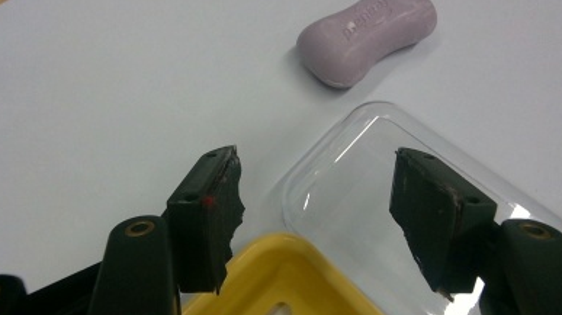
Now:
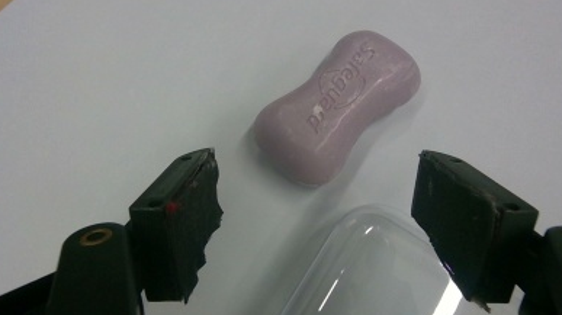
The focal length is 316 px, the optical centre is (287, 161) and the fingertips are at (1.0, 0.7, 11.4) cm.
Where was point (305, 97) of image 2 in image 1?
[343, 15]
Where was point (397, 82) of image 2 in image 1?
[417, 16]
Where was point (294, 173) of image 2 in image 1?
[325, 70]
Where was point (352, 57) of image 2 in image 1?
out of view
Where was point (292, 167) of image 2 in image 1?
[324, 65]
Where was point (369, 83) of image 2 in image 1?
[394, 13]
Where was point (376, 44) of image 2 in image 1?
out of view
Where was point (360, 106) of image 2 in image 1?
[386, 29]
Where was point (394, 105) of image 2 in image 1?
[412, 35]
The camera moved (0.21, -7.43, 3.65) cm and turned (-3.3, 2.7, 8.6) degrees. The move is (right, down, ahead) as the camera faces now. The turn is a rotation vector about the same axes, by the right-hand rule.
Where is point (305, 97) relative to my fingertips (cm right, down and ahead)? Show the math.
In image 1: (343, 15)
Lens distortion: small
Corrected for the turn = (343, 15) rotated by (3.3, -2.7, -8.6) degrees = (305, -13)
Parallax in y = -13 − 97 = -110 px
Pixels from centre = -13 − 161 = -174 px
Depth = (focal length × move down − pixels from centre × move ahead) / parallax = (316 × (-7.43) − (-174) × 3.65) / (-110) = (-2347.88 − (-635.1)) / (-110) = -1712.78 / (-110) = 15.6 cm
Right of the camera = (x − centre x) × depth / focal length = (305 − 287) × 15.6 / 316 = 0.9 cm
Down from the camera = (y − centre y) × depth / focal length = (97 − 161) × 15.6 / 316 = -3.2 cm
From the fingertips = (right, down, depth) − fingertips = (0.9, -3.2, 15.6) − (1.0, 0.7, 11.4) = (-0.1, -3.9, 4.2) cm
Between the fingers? no
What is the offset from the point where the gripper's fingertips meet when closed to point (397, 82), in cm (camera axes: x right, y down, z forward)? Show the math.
In image 1: (417, 16)
Lens distortion: small
Corrected for the turn = (417, 16) rotated by (3.3, -2.7, -8.6) degrees = (379, -21)
Parallax in y = -21 − 82 = -103 px
Pixels from centre = -21 − 161 = -182 px
Depth = (focal length × move down − pixels from centre × move ahead) / parallax = (316 × (-7.43) − (-182) × 3.65) / (-103) = (-2347.88 − (-664.3)) / (-103) = -1683.58 / (-103) = 16.3 cm
Right of the camera = (x − centre x) × depth / focal length = (397 − 287) × 16.3 / 316 = 5.7 cm
Down from the camera = (y − centre y) × depth / focal length = (82 − 161) × 16.3 / 316 = -4.1 cm
From the fingertips = (right, down, depth) − fingertips = (5.7, -4.1, 16.3) − (1.0, 0.7, 11.4) = (4.7, -4.8, 4.9) cm
Between the fingers? no
